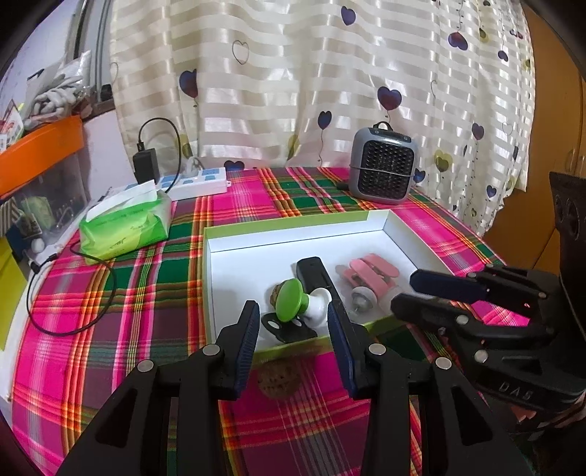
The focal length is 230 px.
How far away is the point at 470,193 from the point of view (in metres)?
0.695

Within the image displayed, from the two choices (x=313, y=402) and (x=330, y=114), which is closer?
(x=313, y=402)

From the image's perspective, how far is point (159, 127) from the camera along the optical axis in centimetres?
34.7

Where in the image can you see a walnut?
(275, 293)

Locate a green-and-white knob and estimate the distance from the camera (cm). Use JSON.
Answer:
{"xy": [297, 302], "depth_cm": 15.6}

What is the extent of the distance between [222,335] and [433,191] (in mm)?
752

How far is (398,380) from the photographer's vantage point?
0.192ft

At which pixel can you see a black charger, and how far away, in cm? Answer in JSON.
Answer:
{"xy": [146, 166], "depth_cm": 32.1}

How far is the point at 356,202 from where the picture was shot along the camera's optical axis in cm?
38.5

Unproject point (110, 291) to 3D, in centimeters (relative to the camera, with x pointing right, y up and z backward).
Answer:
(-20.5, -4.8, -18.8)

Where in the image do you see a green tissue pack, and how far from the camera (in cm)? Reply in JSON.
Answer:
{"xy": [126, 223], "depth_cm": 23.3}

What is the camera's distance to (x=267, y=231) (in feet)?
0.836

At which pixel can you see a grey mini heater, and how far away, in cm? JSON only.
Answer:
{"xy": [385, 170], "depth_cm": 34.7}

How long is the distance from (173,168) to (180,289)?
0.334 m

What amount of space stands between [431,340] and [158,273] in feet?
0.958

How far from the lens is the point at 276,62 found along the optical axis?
1.122 ft

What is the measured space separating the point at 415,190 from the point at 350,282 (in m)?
0.386

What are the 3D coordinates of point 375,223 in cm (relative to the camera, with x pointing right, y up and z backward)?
(11.5, 3.5, -29.7)

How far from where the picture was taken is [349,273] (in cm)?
23.1

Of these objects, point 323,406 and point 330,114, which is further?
point 330,114

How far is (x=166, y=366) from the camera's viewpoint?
6.8 centimetres

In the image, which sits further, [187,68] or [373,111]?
[373,111]
